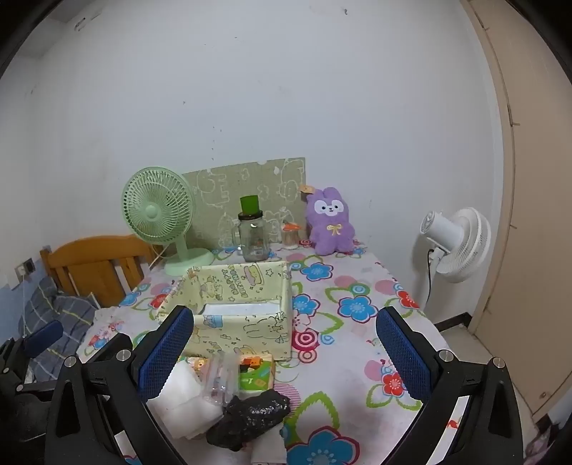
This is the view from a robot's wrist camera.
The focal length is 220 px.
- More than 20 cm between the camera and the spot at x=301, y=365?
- yes
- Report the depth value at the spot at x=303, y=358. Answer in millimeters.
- About 304 mm from the camera.
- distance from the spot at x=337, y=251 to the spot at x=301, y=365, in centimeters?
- Somewhere around 40.4 cm.
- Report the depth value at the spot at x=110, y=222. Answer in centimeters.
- About 70.3 cm.
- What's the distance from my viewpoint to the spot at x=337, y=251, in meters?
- That's 0.640 m.
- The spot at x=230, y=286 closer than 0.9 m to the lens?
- yes
